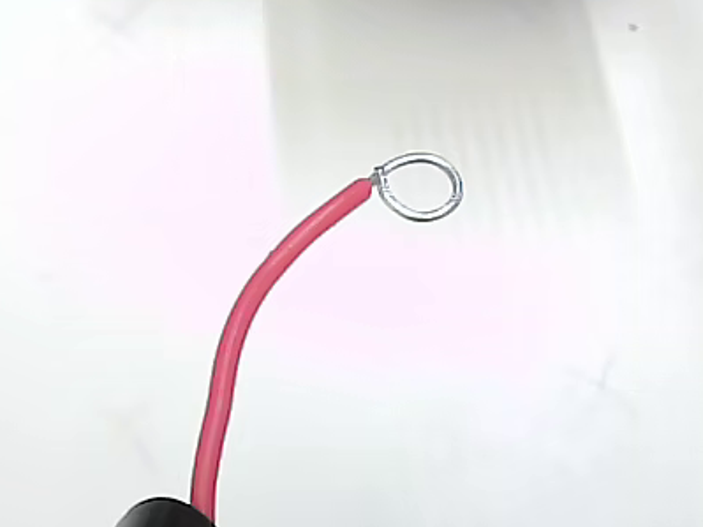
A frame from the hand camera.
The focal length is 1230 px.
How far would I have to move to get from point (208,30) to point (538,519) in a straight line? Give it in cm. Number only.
15.7

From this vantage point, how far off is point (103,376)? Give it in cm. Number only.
27.2

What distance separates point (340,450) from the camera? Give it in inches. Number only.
10.2

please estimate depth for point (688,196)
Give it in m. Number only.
0.290

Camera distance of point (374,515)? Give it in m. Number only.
0.251

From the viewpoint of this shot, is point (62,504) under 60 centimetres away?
Yes

